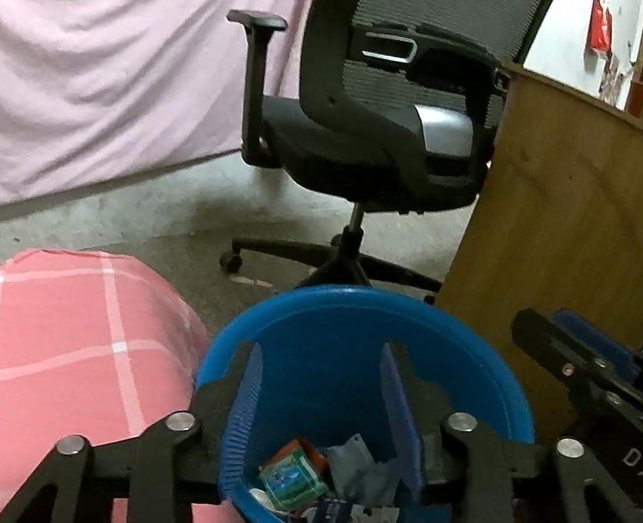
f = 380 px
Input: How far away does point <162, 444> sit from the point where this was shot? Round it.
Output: 0.07 metres or so.
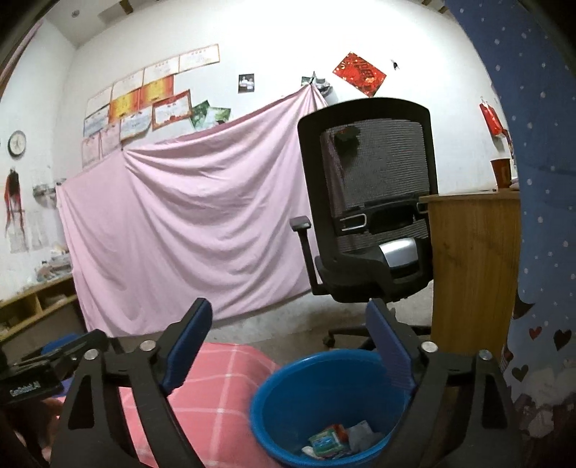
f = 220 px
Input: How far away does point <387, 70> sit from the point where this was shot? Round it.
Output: 1.14 metres or so.
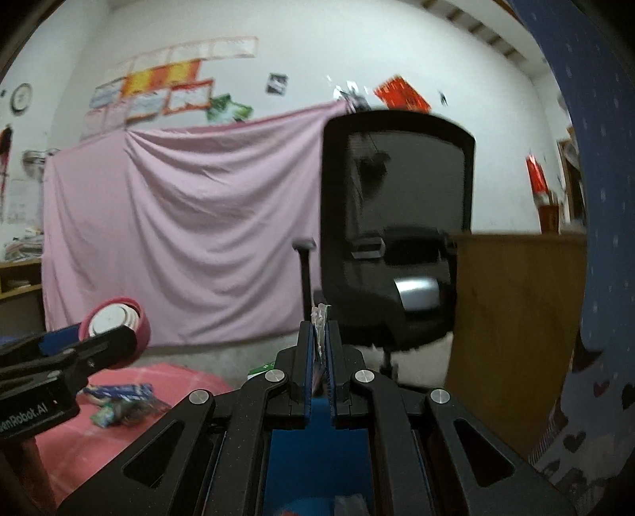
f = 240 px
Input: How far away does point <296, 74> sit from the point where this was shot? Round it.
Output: 1.06 metres or so.
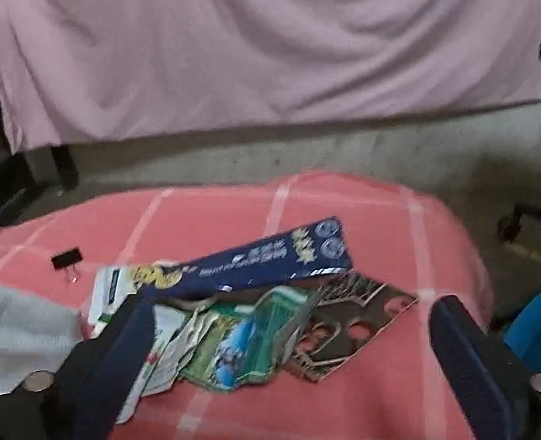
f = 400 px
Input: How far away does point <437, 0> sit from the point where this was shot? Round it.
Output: 0.79 metres or so.
